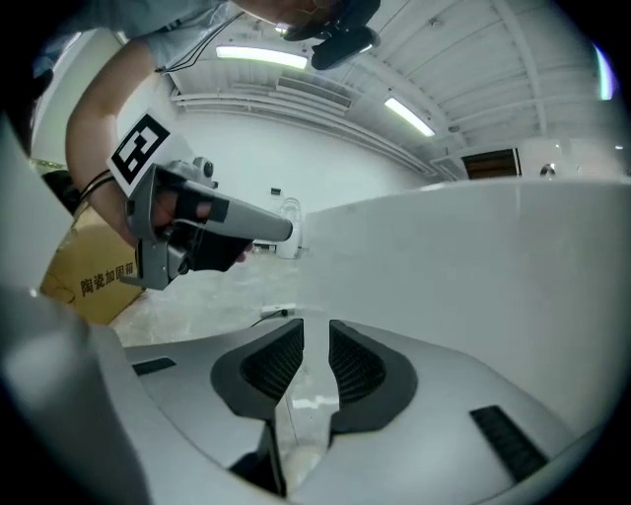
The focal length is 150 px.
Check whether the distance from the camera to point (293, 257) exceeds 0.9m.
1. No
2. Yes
2
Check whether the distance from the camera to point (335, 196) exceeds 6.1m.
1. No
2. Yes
1
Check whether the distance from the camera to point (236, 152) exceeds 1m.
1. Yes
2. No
1
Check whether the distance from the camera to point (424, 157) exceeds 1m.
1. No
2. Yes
2
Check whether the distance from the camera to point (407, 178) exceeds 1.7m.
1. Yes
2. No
1
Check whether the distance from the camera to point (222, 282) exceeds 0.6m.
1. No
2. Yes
2
